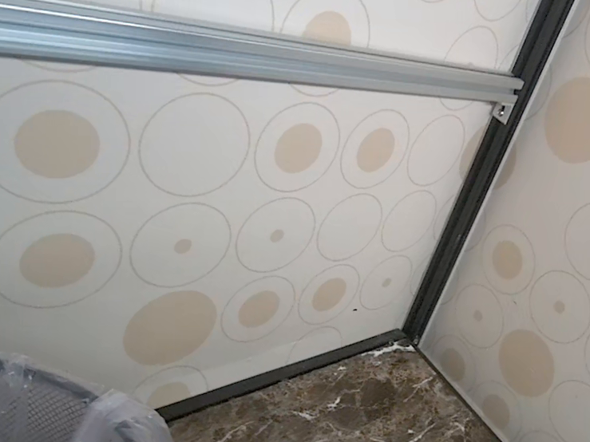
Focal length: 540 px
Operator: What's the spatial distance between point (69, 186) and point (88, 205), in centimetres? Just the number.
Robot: 2.4
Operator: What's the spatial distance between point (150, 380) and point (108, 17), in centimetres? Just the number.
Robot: 41.0
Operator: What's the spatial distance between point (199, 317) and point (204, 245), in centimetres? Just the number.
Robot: 10.1
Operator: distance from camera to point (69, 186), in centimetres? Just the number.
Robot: 53.9
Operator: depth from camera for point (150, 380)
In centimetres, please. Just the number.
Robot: 71.1
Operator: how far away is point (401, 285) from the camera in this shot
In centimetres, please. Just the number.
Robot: 89.2
